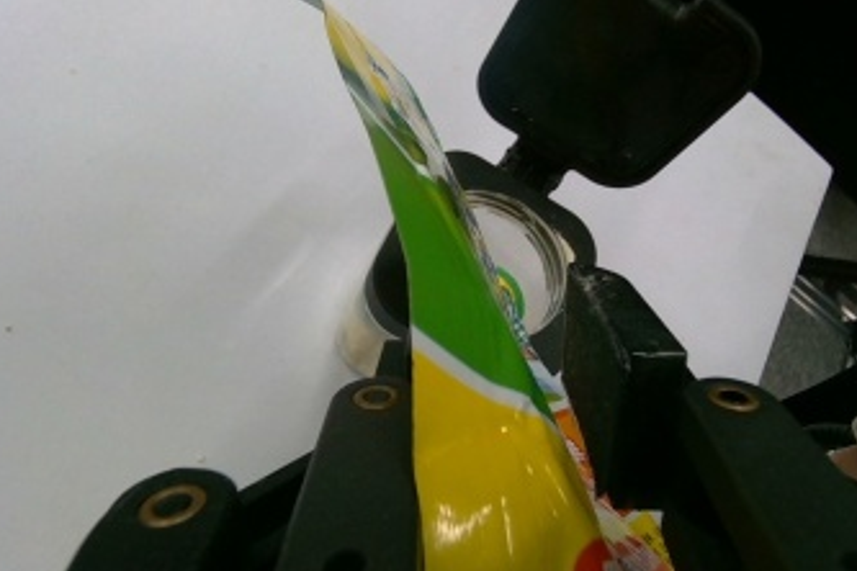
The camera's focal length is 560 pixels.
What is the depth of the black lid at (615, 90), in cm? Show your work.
Real size ~ 8.5 cm
Endpoints: (479, 90), (747, 90)
Size in the image = 747 - 479 = 268 px
Depth = focal length * real size / size in the image = 560 * 8.5 / 268 = 17.8 cm
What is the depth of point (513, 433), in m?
0.072
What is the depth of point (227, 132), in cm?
26.3
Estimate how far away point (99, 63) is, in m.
0.251
